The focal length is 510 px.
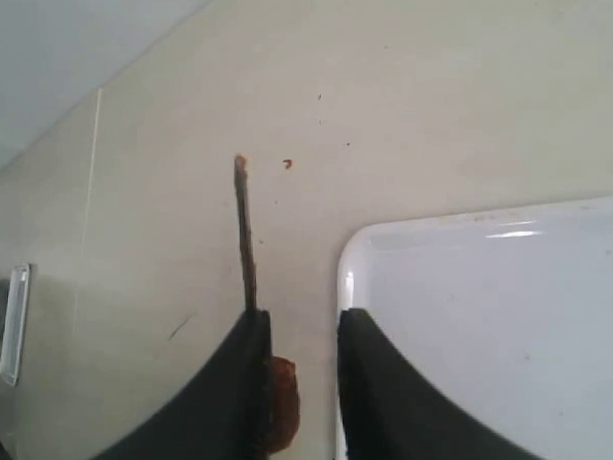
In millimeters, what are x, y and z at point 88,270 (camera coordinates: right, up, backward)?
(-331, -61, -776)

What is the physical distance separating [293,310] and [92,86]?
646 mm

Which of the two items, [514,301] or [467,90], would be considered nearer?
[514,301]

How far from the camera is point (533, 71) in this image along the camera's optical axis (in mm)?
248

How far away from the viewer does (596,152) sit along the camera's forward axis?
0.22 metres

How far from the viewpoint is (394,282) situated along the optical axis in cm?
30.1

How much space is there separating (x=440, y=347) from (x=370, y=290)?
5.7 cm

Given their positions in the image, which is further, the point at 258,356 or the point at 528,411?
the point at 528,411

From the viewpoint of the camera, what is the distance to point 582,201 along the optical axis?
22.0 centimetres

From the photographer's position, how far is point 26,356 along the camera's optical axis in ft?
3.38

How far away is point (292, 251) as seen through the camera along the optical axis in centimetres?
38.3

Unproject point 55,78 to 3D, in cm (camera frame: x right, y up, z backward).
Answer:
(-40.5, 24.4, -80.7)

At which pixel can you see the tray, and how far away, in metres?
(487, 319), 0.254 metres

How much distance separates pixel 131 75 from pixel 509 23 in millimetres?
596

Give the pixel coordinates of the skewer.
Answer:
(247, 246)

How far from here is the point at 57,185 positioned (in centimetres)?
99.6

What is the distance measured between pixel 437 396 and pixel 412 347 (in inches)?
8.37

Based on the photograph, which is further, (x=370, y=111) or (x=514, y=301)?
(x=370, y=111)

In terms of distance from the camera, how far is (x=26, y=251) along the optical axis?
115.7 centimetres
